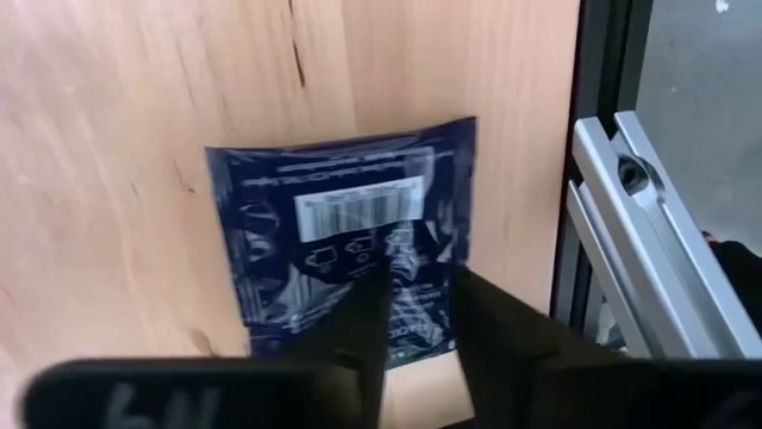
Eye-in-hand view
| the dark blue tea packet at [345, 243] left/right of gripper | left |
